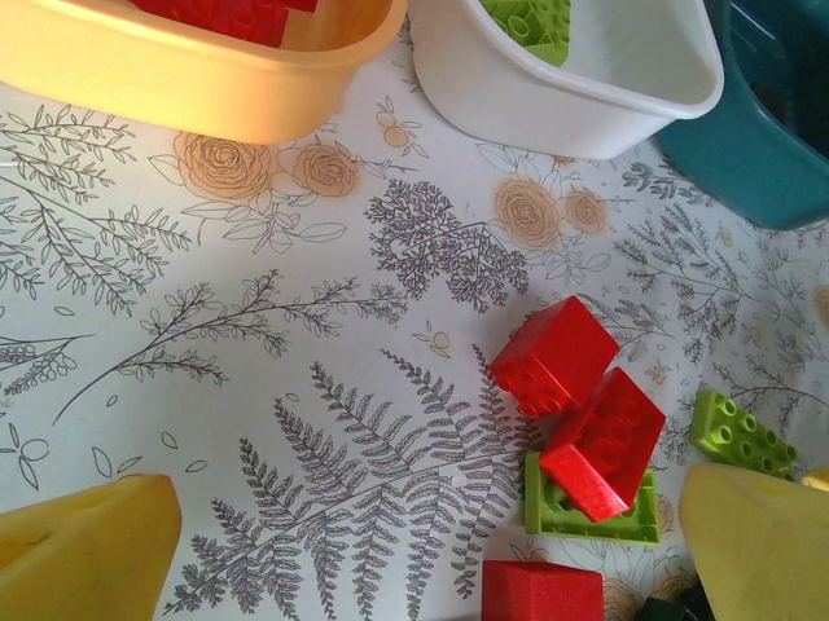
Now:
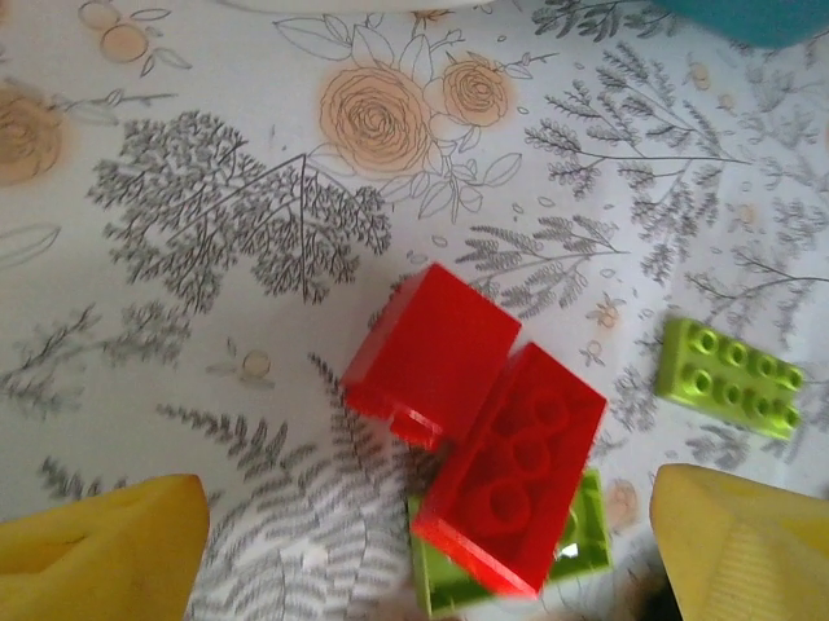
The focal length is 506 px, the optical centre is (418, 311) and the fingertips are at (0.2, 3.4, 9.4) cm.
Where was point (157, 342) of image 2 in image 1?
[387, 309]
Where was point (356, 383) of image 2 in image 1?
[504, 366]
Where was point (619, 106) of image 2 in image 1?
[673, 242]
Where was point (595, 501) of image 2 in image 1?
[649, 493]
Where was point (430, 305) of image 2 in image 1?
[568, 320]
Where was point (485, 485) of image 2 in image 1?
[594, 438]
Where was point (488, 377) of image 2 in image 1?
[599, 373]
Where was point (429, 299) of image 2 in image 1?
[568, 316]
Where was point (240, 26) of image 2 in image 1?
[457, 142]
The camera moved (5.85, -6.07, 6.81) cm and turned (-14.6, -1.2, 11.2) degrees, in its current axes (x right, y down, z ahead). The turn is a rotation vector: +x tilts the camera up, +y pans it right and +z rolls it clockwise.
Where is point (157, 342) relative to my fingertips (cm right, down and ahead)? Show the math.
Same point in image 1: (387, 309)
Lens distortion: small
Corrected for the turn = (387, 309) rotated by (14.6, 1.2, -11.2) degrees = (384, 183)
Shift in x = 384 - 157 = 227 px
Pixels from centre = 384 - 418 = -34 px
Depth = (focal length × move right - pixels from centre × move ahead) / shift = (506 × 5.85 - (-34) × 6.81) / 227 = (2960.1 - (-231.54)) / 227 = 3191.64 / 227 = 14.1 cm
Right of the camera = (x - centre x) × depth / focal length = (157 - 418) × 14.1 / 506 = -7.3 cm
Down from the camera = (y - centre y) × depth / focal length = (342 - 311) × 14.1 / 506 = 0.9 cm
Offset = (right, down, depth) - fingertips = (-7.3, 0.9, 14.1) - (0.2, 3.4, 9.4) = (-7.5, -2.5, 4.7) cm
Would closing now pinch that exact spot? no
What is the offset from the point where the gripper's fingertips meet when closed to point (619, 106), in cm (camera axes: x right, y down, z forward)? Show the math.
Same point in image 1: (673, 242)
Lens distortion: small
Corrected for the turn = (673, 242) rotated by (14.6, 1.2, -11.2) degrees = (676, 46)
Shift in y = 46 - 106 = -60 px
Pixels from centre = 46 - 311 = -265 px
Depth = (focal length × move down - pixels from centre × move ahead) / shift = (506 × (-6.07) - (-265) × 6.81) / (-60) = (-3071.42 - (-1804.65)) / (-60) = -1266.77 / (-60) = 21.1 cm
Right of the camera = (x - centre x) × depth / focal length = (619 - 418) × 21.1 / 506 = 8.4 cm
Down from the camera = (y - centre y) × depth / focal length = (106 - 311) × 21.1 / 506 = -8.5 cm
Offset = (right, down, depth) - fingertips = (8.4, -8.5, 21.1) - (0.2, 3.4, 9.4) = (8.2, -11.9, 11.7) cm
Would closing now pinch that exact spot? no
